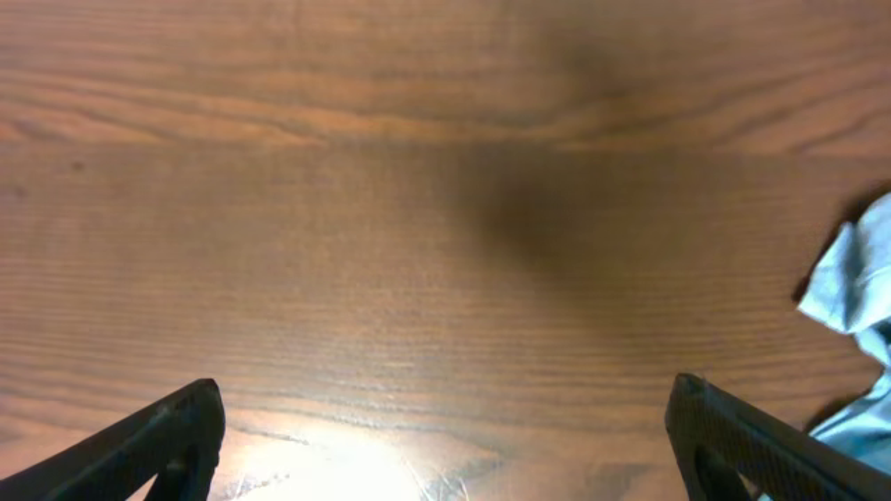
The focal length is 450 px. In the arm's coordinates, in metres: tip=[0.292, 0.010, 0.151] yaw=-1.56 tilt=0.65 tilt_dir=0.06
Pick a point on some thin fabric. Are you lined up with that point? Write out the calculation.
Thin fabric: pixel (845, 301)
Going straight down, the gripper lands at: (452, 374)
Error right in the image ≈ 0.221 m
Error up in the image ≈ 0.041 m
Image right, in the arm's axes = (cos(yaw), sin(yaw)) = (cos(-1.56), sin(-1.56)) = (0.011, -1.000)
Image up, in the arm's axes = (-sin(yaw), cos(yaw)) = (1.000, 0.011)
Move = error right × image right + error up × image up = 0.221 × (0.011, -1.000) + 0.041 × (1.000, 0.011) = (0.043, -0.221) m
Target = tip + move = (0.292, 0.010) + (0.043, -0.221) = (0.335, -0.211) m
Length of the move = √(0.043² + (-0.221)²) = 0.225 m
Lined up (within 0.02 m)? 0.225 ≥ 0.02, so no
